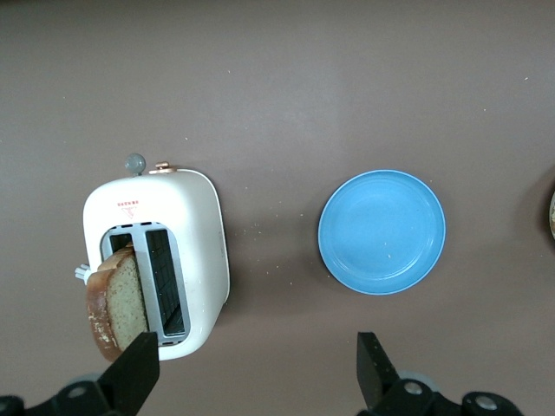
**Question:** Is the bread slice at (114, 294) beyond a 4.3 inches straight-line reach from the fingertips of the gripper?
**Answer:** Yes.

**Question:** Which direction must the toaster at (165, 211) be moved, horizontally, to be centred in the photograph?
**Answer:** Right.

**Question:** Using the bread slice at (114, 294) as the anchor, which vertical direction in the image is the toaster at (165, 211)? Answer up or down.
**Answer:** Up.

